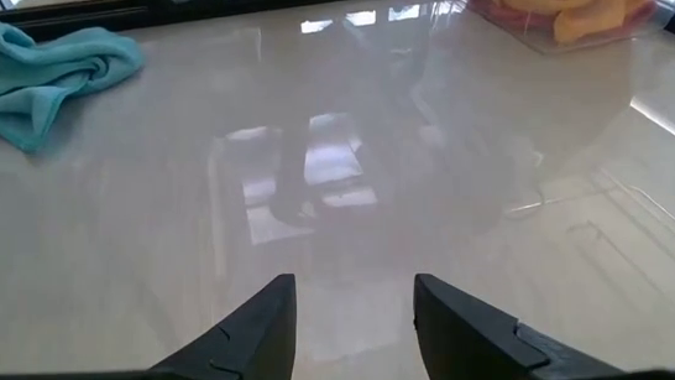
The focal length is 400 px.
> In the image from the wrist camera, what shift lines the gripper up on the teal towel seen at 10,72 in inches?
Left 10.9 inches / up 2.2 inches.
> Along the approach vector, what's the offset from the TCP to the teal towel seen at 10,72 in inches?
10.5 inches.
